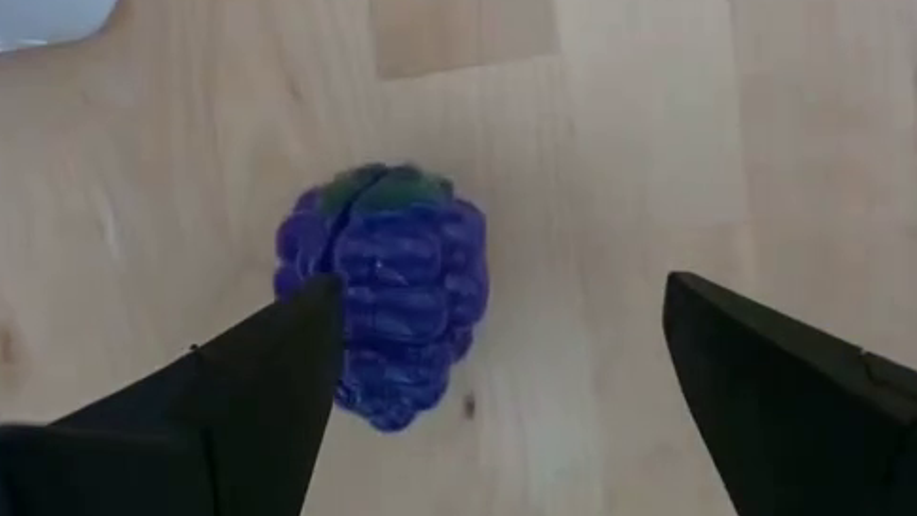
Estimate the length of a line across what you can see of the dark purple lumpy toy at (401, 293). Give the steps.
Real size ~ 4.8 cm
Edge pixels: (335, 177), (448, 374)
Size in the image = sqrt((448 - 335)**2 + (374 - 177)**2) = 227 px
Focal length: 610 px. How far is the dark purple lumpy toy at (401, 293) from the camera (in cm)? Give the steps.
Distance = focal length * real size / size in the image = 610 * 4.8 / 227 = 12.9 cm
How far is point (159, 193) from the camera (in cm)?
16.2
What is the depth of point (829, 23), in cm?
15.7
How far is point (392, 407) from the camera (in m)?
0.13
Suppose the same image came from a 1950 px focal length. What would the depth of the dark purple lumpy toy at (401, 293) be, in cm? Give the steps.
Distance = focal length * real size / size in the image = 1950 * 4.8 / 227 = 41.2 cm
